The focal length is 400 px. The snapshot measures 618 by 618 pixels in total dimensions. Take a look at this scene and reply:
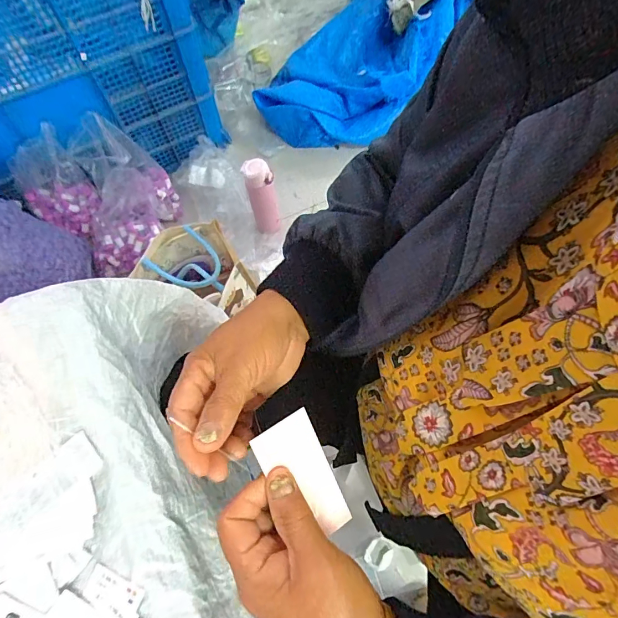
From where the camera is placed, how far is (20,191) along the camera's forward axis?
36.10 inches

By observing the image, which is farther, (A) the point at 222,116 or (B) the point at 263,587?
(A) the point at 222,116

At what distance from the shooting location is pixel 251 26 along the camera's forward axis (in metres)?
1.346

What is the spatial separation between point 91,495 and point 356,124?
1075mm

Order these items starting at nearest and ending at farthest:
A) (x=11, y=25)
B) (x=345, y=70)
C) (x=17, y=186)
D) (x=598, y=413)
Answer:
(x=598, y=413) → (x=11, y=25) → (x=17, y=186) → (x=345, y=70)

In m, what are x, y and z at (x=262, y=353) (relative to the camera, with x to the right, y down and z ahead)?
(-0.034, 0.033, 0.292)

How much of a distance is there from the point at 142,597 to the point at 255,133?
3.901 ft

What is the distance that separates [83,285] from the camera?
429mm

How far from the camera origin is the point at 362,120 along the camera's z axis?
1112mm

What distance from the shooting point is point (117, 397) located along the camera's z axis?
0.374 meters

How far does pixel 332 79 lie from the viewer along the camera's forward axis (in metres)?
1.203

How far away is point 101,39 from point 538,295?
96.6cm

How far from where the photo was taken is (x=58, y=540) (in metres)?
0.312

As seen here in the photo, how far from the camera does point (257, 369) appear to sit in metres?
0.287

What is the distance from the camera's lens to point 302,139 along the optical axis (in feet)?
3.721

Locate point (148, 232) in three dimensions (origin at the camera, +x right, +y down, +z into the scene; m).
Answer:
(-0.388, -0.183, 0.964)

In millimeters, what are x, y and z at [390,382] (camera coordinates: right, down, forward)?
(57, 52, 281)

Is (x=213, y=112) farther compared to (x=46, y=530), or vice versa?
(x=213, y=112)

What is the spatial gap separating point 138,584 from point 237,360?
0.190 metres

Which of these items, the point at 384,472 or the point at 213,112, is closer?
the point at 384,472

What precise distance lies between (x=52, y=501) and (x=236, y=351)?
201 millimetres

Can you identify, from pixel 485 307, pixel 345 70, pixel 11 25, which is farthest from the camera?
pixel 345 70

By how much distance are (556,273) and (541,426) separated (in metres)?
0.069
